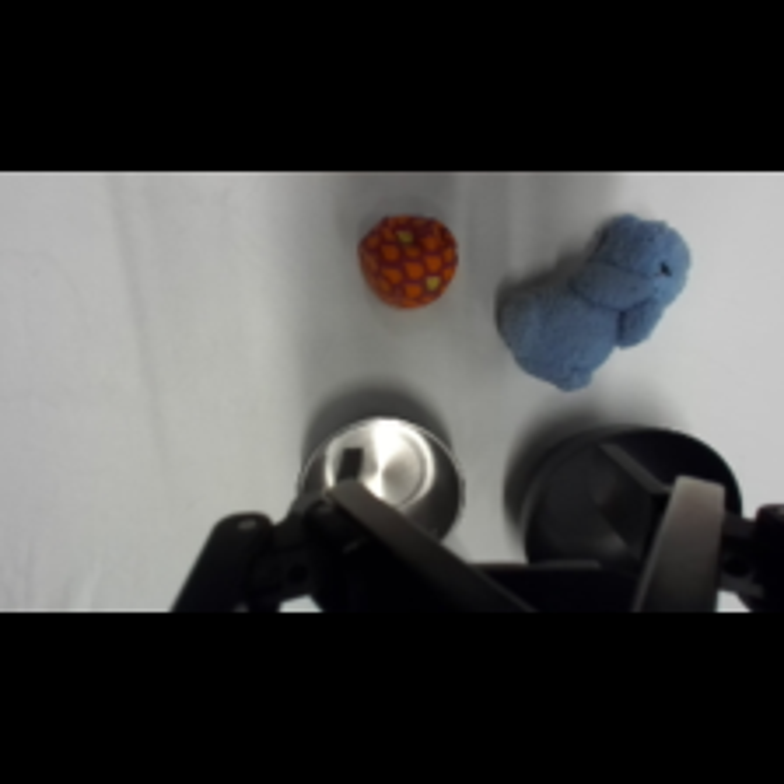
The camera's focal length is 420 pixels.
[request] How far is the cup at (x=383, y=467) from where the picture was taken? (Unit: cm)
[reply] That's 37.7 centimeters.
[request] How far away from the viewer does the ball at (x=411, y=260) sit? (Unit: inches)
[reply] Approximately 11.4 inches.
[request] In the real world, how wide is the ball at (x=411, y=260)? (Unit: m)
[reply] Roughly 0.065 meters.
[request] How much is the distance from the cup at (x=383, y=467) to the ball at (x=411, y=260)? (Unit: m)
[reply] 0.180 meters
